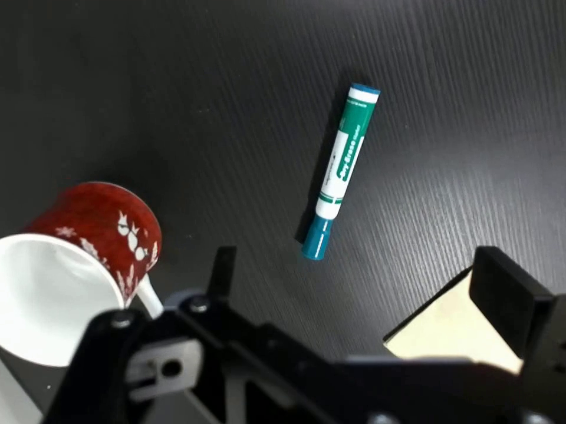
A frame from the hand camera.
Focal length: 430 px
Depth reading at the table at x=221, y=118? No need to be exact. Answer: 297 millimeters
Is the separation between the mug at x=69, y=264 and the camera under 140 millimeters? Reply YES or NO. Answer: NO
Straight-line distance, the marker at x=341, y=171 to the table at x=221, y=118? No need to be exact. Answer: 90 millimeters
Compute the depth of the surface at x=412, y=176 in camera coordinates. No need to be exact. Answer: 316 millimeters
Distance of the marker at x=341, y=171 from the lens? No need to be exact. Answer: 296 millimeters
